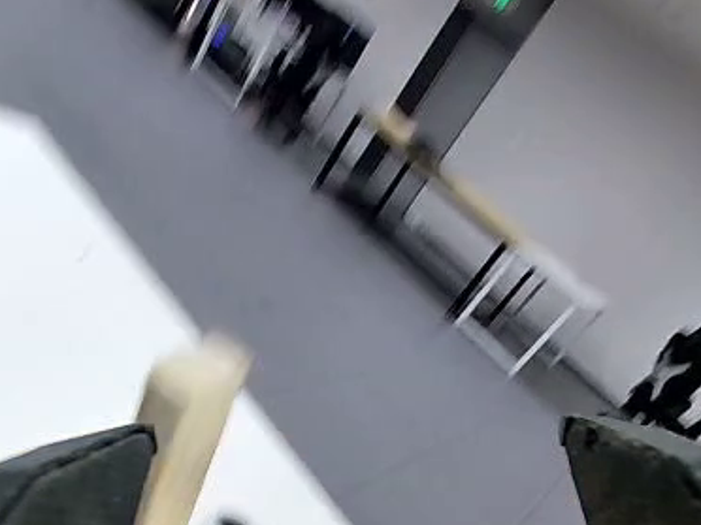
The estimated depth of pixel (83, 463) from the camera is 75 mm.
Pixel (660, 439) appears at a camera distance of 75 mm.
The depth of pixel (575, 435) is 93 mm.
